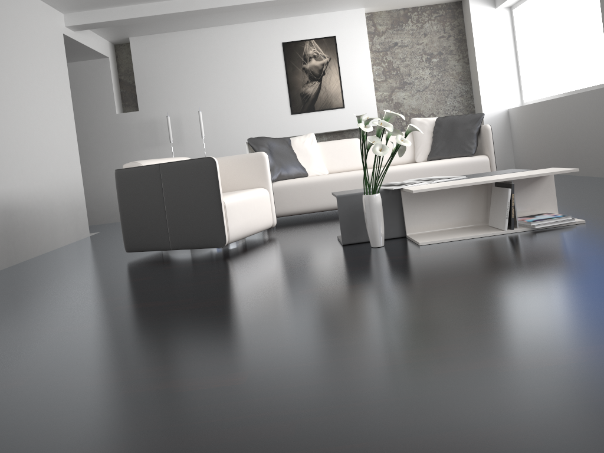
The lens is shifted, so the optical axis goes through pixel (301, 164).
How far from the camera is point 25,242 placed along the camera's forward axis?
444cm

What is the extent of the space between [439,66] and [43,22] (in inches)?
200

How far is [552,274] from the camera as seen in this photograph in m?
2.04

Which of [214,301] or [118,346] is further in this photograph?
[214,301]

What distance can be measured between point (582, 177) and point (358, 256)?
359 cm

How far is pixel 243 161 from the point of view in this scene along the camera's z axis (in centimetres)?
414

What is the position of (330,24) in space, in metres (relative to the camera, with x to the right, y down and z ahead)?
(0.39, -1.92, 7.15)

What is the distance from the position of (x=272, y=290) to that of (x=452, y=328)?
0.96 meters

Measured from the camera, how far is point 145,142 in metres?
7.16

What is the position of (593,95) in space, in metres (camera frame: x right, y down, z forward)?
(2.87, -0.68, 5.12)

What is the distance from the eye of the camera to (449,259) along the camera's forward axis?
98.5 inches

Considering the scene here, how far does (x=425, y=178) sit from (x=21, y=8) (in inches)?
160

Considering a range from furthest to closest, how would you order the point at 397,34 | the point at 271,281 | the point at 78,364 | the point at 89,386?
the point at 397,34 > the point at 271,281 > the point at 78,364 > the point at 89,386

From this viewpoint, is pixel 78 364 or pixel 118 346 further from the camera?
pixel 118 346

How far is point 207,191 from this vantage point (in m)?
3.46

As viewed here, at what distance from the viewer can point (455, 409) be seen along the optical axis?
1.12 metres

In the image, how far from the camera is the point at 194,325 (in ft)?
6.47

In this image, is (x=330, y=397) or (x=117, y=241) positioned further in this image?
(x=117, y=241)

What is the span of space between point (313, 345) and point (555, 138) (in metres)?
5.29

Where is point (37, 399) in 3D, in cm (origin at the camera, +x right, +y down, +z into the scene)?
(-75, 66, 147)

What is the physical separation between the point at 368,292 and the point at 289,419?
989mm

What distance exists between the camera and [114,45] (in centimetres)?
741

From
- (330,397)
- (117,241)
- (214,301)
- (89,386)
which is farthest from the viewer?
(117,241)
